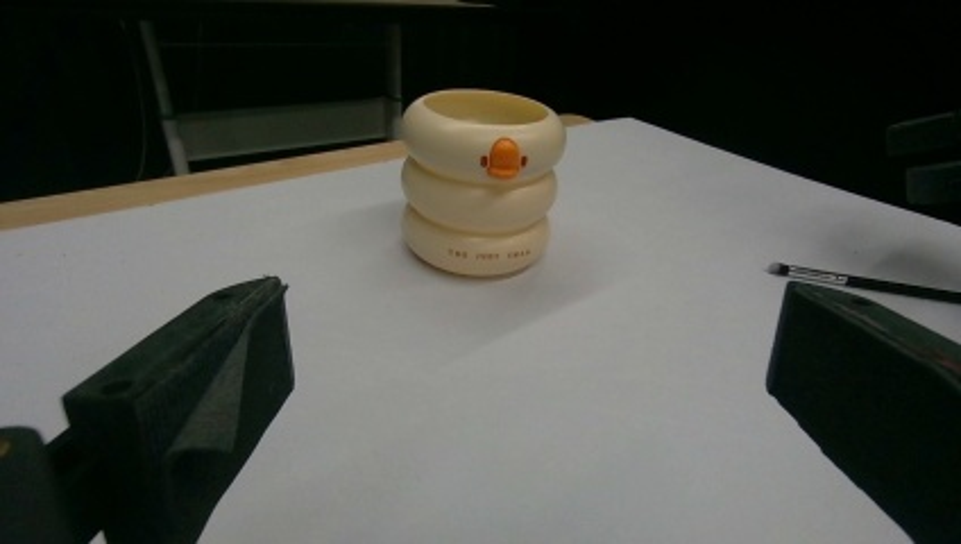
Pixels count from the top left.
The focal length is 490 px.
### Is the width of the cream cup seen at (481, 173) above 0.052 m? True or false?
true

### Say the depth of the cream cup seen at (481, 173). Measure in metres.
about 0.274 m

